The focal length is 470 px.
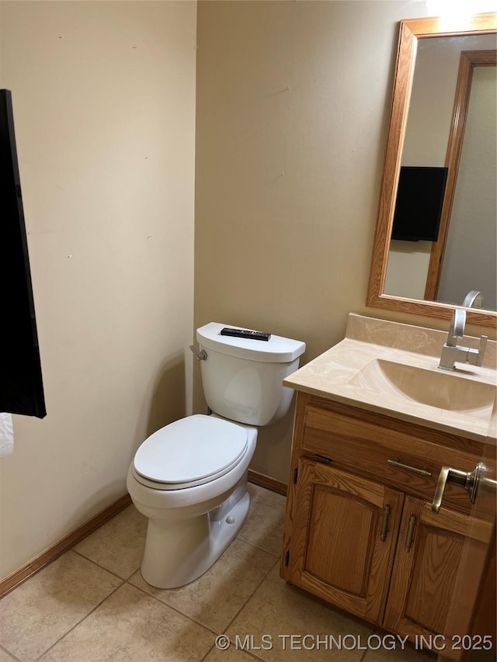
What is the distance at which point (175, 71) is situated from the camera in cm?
183

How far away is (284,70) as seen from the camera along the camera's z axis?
1738 millimetres

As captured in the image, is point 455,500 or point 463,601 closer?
point 463,601

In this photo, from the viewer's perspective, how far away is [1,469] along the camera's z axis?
1.49 metres

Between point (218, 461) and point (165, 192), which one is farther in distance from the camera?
point (165, 192)

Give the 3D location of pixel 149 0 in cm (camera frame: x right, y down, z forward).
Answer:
(-35, -117, 164)

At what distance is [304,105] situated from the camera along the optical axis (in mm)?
1727

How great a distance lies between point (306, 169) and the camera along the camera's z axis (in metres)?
1.78

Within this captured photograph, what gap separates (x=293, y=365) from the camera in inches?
71.9

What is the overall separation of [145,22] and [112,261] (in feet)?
2.79

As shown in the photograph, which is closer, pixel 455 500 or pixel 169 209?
pixel 455 500

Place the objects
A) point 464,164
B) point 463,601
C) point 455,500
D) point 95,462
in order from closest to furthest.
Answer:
point 463,601 < point 455,500 < point 464,164 < point 95,462

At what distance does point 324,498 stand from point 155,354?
0.97 m

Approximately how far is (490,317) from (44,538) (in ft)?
5.69

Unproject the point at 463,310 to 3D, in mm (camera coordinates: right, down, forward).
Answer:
(692, -65, 1498)

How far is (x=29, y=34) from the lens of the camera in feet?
4.28

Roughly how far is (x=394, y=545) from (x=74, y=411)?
116 cm

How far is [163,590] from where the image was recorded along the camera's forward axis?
164cm

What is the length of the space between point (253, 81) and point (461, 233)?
0.98m

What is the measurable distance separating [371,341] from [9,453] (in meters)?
1.24

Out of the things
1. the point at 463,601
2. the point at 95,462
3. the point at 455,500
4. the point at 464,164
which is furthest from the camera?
the point at 95,462

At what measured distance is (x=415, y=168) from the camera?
5.19 feet

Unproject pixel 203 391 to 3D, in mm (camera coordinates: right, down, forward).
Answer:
(-221, 295, 2271)
